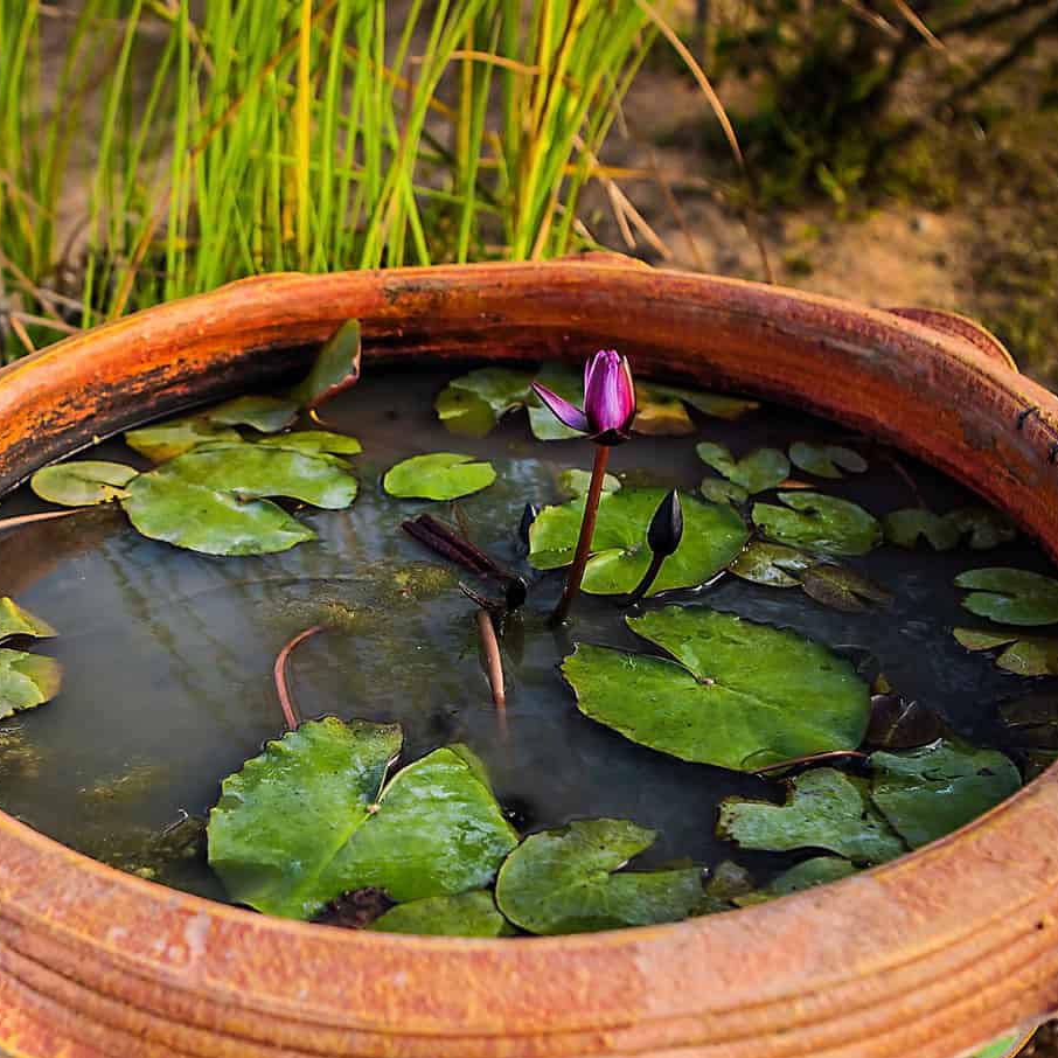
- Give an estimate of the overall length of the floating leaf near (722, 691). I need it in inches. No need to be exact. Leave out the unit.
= 6
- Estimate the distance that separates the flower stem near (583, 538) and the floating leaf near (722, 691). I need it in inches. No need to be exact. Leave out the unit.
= 4
